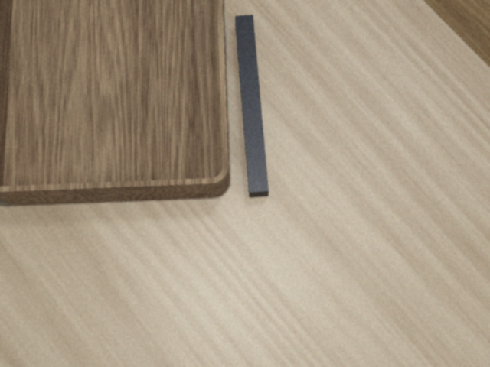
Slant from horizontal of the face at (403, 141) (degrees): 0°
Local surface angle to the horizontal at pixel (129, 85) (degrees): 0°
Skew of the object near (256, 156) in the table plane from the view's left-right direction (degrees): 86°
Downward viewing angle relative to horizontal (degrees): 74°
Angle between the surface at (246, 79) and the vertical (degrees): 90°
